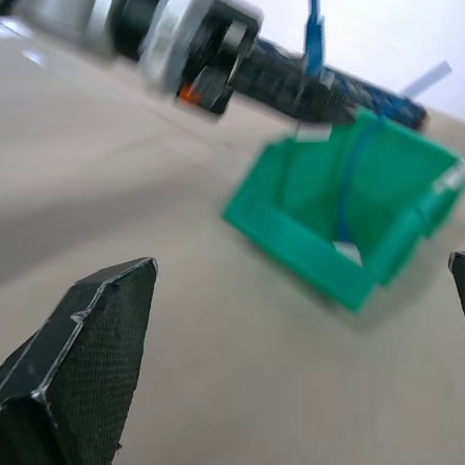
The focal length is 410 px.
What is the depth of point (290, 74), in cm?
22.6
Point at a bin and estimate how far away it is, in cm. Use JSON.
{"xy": [303, 237], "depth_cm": 27.6}
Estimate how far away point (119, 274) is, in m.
0.081
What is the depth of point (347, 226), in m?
0.353
